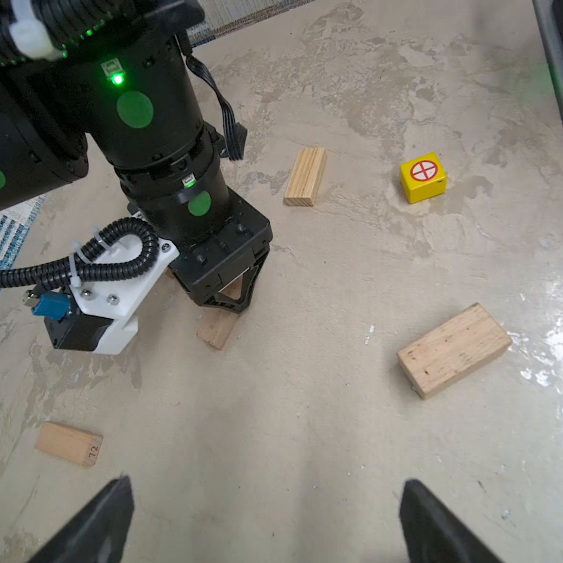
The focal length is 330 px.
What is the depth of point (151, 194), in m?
0.176
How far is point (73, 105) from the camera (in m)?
0.145
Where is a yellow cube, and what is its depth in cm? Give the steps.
Pixel: (421, 172)
Edges: (417, 158), (430, 197)
Size in pixels = sqrt((430 - 417)**2 + (197 - 158)**2) = 41 px
True size ~ 3.3 cm
Depth = focal length * true size / size in pixels = 330 * 3.3 / 41 = 26.6 cm
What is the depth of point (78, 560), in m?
0.069
